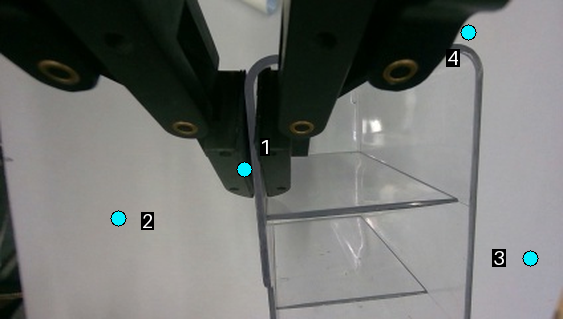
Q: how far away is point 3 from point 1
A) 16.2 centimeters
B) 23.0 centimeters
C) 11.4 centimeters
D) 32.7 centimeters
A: D)
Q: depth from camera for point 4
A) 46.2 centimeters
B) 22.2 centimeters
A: B)
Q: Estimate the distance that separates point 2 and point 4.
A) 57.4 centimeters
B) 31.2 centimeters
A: B)
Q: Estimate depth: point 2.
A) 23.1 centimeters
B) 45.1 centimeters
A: A)
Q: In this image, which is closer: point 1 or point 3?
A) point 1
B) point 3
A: A)
